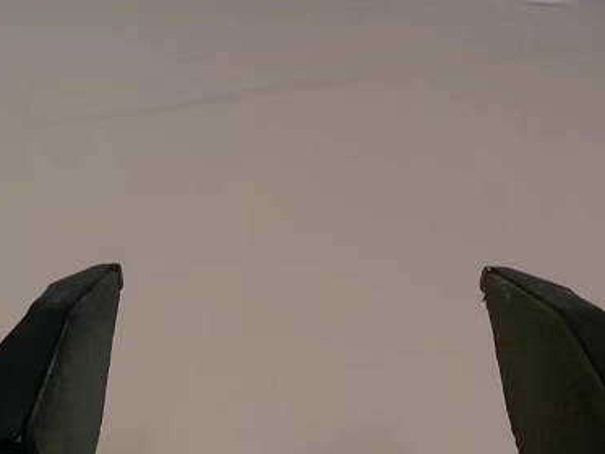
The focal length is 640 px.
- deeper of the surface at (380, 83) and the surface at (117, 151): surface at (380, 83)
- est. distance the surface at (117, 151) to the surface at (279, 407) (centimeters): 19.3
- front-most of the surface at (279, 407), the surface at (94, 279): surface at (94, 279)
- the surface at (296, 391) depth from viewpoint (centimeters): 22.5
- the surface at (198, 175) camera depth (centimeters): 33.8
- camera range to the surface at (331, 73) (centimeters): 48.6
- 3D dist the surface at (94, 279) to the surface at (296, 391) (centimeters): 13.4
